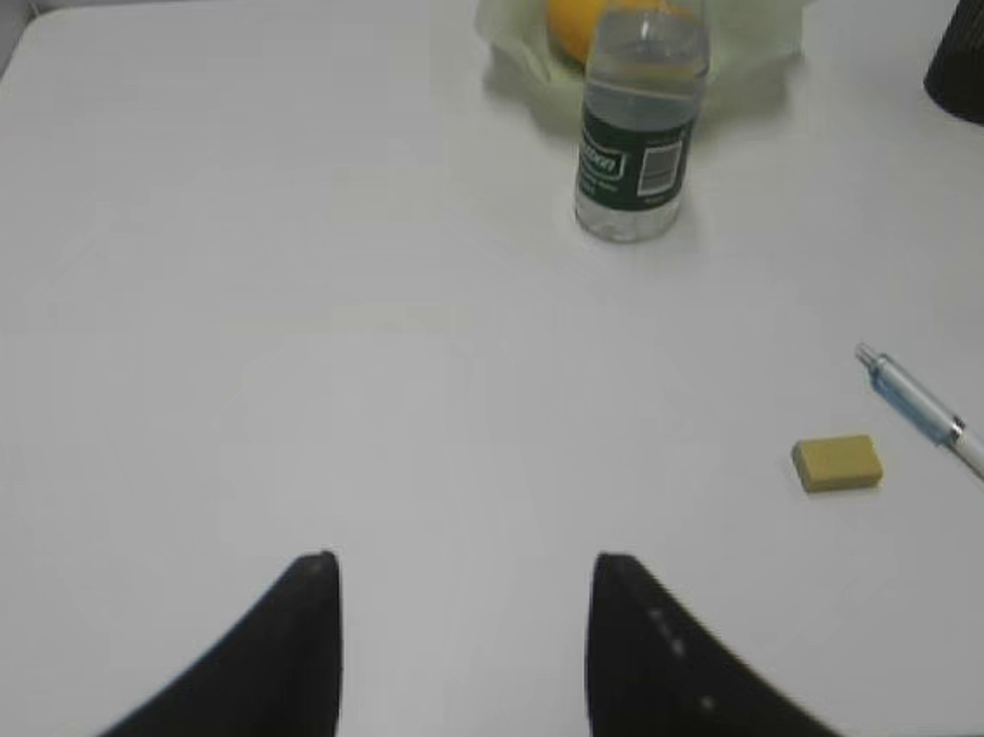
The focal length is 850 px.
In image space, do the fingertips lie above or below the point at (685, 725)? The fingertips appear above the point at (685, 725) in the photo.
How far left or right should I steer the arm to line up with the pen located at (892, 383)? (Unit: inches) The arm's lateral step to align the jaws with the pen located at (892, 383) is 8.2 in to the right.
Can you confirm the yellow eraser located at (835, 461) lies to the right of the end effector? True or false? true
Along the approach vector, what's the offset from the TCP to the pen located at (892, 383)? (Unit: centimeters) Depth-wise, along the approach, the pen located at (892, 383) lies in front of the fingers by 28.2 cm.
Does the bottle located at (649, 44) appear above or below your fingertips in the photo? In the photo, the bottle located at (649, 44) is above the fingertips.
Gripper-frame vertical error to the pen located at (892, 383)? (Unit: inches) For the arm to point straight at the pen located at (892, 383), its up/down shift in the tool frame is 2.7 in down.
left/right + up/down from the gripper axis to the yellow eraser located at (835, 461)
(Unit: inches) In gripper coordinates, pointing the fingers straight at the yellow eraser located at (835, 461) calls for a shift of 6.6 in to the right and 3.6 in down.
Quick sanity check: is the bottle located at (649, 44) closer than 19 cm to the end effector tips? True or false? false
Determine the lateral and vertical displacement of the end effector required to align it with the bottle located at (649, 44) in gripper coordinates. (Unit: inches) The in-plane displacement from the gripper axis to the bottle located at (649, 44) amounts to 3.6 in to the right and 3.2 in up.
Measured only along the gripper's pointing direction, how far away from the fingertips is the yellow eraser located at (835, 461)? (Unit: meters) Depth-wise, along the approach, the yellow eraser located at (835, 461) lies in front of the fingers by 0.244 m.
